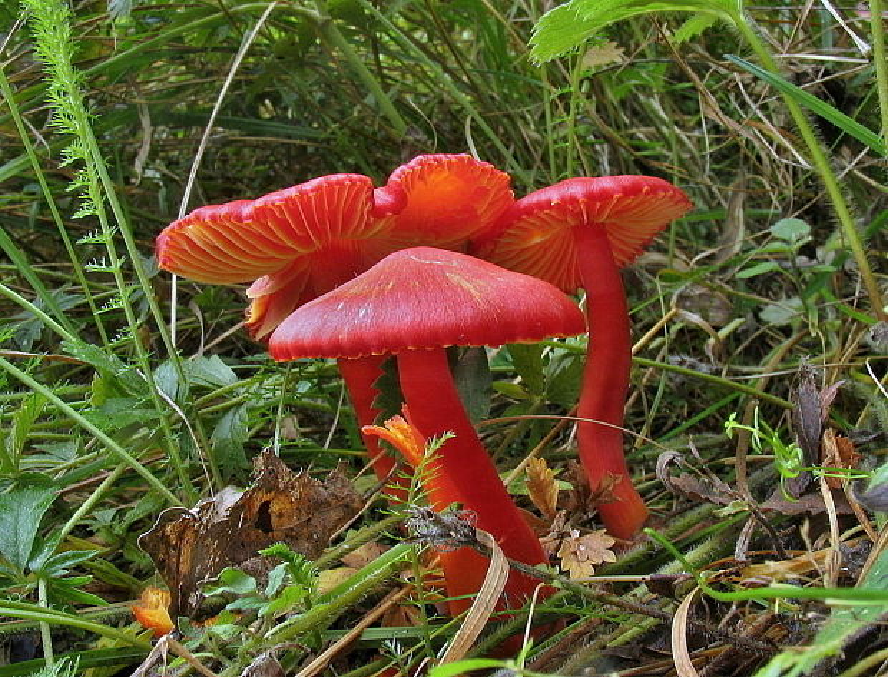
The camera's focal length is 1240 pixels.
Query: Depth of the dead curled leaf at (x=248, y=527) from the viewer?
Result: 0.256 m.
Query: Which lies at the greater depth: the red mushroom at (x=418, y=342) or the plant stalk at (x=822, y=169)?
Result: The plant stalk.
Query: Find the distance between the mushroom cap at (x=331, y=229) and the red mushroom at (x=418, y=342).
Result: 0.054 m.
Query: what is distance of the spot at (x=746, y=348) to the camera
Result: 0.371 m.
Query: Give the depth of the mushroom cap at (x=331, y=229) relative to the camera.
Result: 0.282 m.
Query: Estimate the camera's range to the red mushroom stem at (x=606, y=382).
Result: 0.291 m.
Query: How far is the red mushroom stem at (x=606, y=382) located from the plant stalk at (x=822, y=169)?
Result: 0.068 m.
